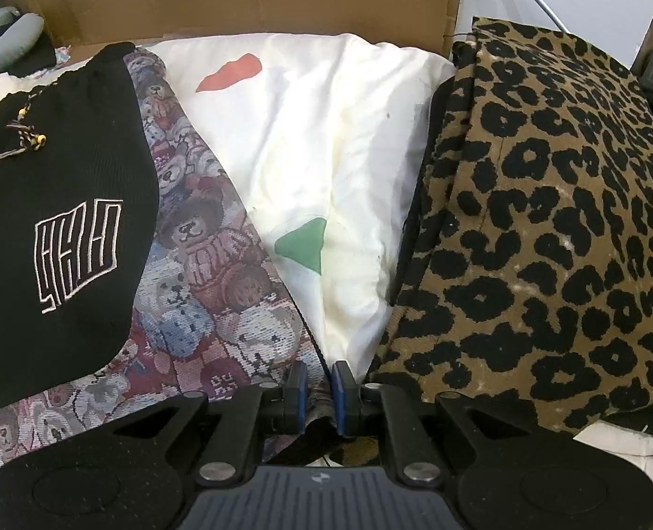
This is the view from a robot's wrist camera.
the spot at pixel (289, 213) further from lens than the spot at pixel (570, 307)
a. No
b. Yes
b
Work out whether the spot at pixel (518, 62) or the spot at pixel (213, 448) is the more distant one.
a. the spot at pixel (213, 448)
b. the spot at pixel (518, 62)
b
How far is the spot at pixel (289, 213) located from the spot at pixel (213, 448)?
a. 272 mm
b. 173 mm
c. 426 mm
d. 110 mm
b
